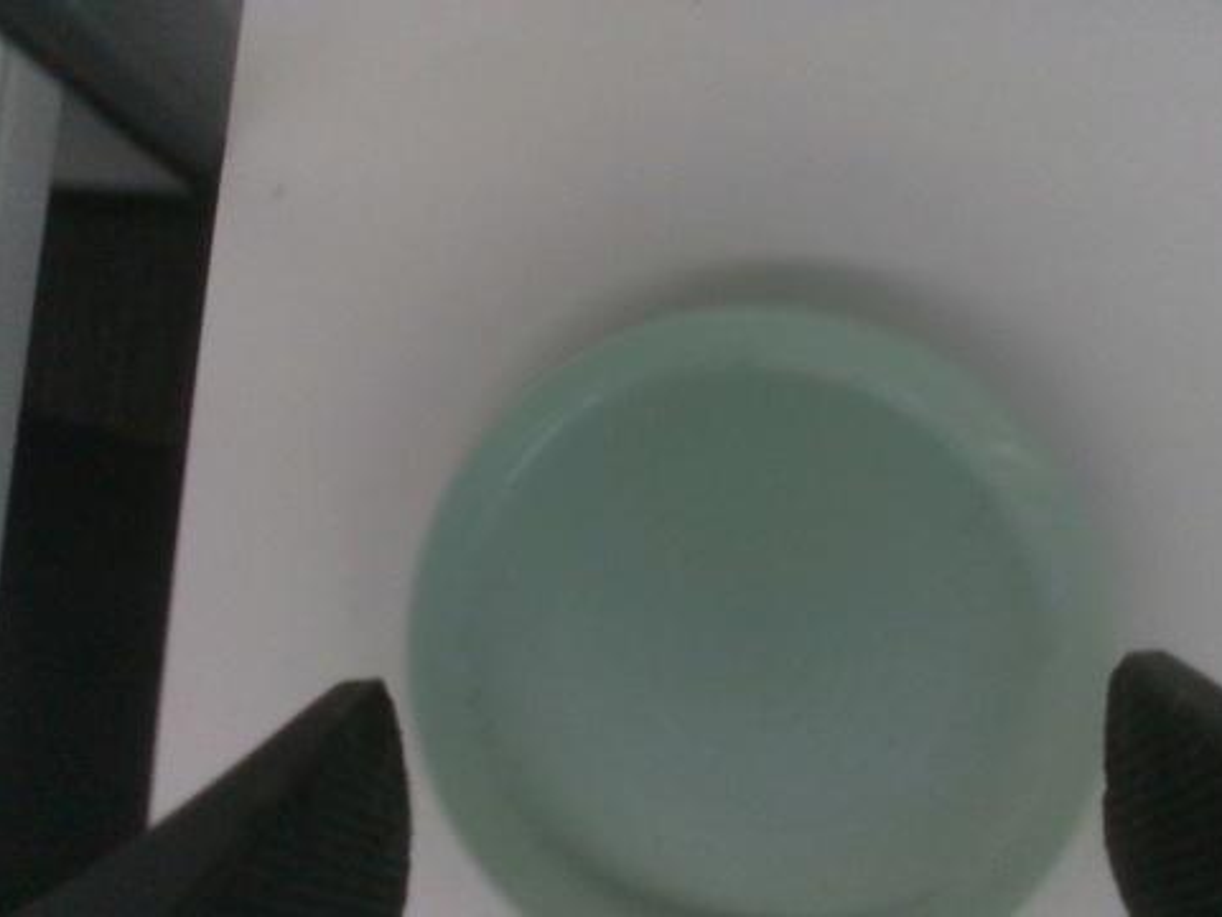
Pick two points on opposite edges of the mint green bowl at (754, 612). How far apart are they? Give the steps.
Physical span: about 18.9 cm
Edge pixels: (411, 611), (1111, 611)
Apparent span = 1111 - 411 = 700 px
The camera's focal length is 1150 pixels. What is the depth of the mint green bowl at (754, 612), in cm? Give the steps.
Depth = focal length * physical span / apparent span = 1150 * 18.9 / 700 = 31.1 cm
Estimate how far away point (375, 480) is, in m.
0.324
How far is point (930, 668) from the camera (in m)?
0.312
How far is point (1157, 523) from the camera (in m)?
0.316
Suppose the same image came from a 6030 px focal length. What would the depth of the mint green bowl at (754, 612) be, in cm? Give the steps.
Depth = focal length * physical span / apparent span = 6030 * 18.9 / 700 = 162.8 cm
